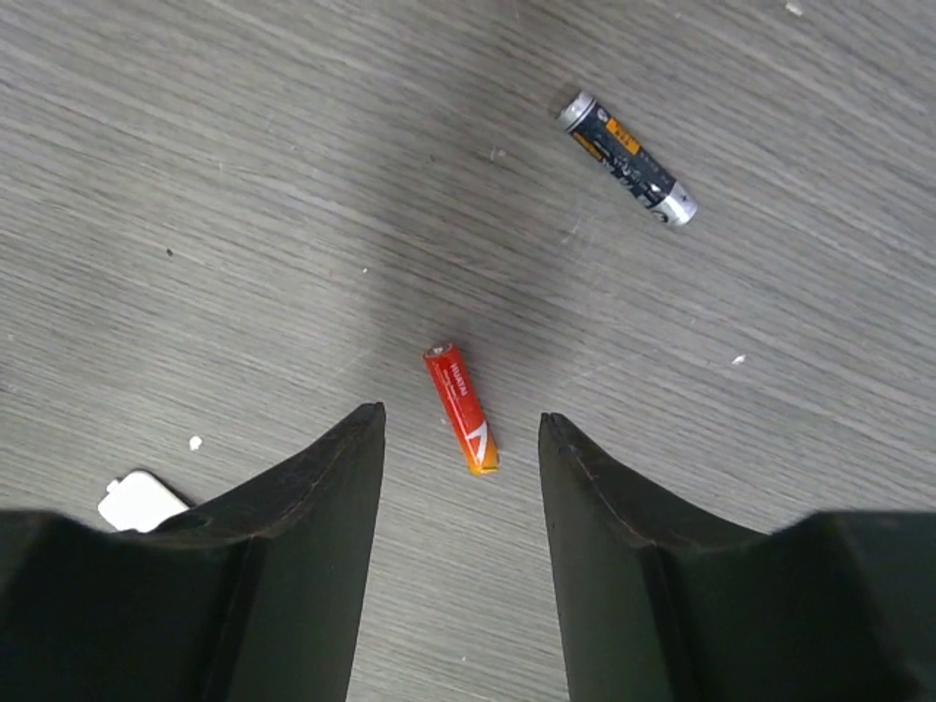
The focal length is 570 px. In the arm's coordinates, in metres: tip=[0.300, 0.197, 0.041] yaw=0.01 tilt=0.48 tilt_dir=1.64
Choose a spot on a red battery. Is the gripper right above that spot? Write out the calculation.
Red battery: pixel (443, 359)
Going straight down, the gripper lands at: (462, 390)
Error right in the image ≈ -0.005 m
Error up in the image ≈ 0.010 m
Image right, in the arm's axes = (cos(yaw), sin(yaw)) = (cos(0.01), sin(0.01)) = (1.000, 0.010)
Image up, in the arm's axes = (-sin(yaw), cos(yaw)) = (-0.010, 1.000)
Move = error right × image right + error up × image up = -0.005 × (1.000, 0.010) + 0.010 × (-0.010, 1.000) = (-0.005, 0.010) m
Target = tip + move = (0.300, 0.197) + (-0.005, 0.010) = (0.295, 0.207) m
Distance to move = √((-0.005)² + 0.010²) = 0.011 m
Lined up (within 0.02 m)? 0.011 < 0.02, so yes
